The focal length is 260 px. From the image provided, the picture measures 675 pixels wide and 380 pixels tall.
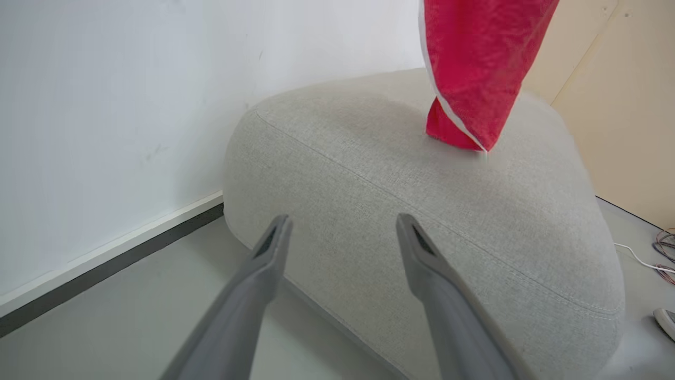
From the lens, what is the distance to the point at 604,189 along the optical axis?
117.5cm

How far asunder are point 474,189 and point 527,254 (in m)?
0.085

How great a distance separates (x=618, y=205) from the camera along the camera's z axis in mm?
1174

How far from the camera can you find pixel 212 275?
508 mm

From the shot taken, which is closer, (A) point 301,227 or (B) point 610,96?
(A) point 301,227

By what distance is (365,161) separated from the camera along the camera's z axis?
12.15 inches

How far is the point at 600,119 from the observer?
1.062 m

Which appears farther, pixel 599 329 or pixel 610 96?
pixel 610 96

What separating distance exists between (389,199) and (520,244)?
0.457 feet

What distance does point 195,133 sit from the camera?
46.0 centimetres

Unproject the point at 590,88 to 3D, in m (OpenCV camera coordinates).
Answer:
(1.073, -0.472, 1.032)

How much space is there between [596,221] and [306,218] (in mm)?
365

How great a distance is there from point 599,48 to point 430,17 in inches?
50.08

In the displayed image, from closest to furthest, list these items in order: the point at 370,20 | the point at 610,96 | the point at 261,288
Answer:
the point at 261,288 < the point at 370,20 < the point at 610,96

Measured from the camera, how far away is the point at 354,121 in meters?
0.350

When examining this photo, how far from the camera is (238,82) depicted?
0.477 meters

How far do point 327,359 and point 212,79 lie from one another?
1.712ft

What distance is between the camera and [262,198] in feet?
1.196

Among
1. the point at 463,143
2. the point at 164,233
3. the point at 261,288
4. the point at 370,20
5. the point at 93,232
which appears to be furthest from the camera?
the point at 370,20

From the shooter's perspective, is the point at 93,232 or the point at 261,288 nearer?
the point at 261,288

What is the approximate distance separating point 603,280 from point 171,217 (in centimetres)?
65.4

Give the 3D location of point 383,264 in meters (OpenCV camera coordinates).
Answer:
(0.053, 0.073, 0.291)

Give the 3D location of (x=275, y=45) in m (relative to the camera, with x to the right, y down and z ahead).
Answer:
(-0.122, -0.305, 0.498)
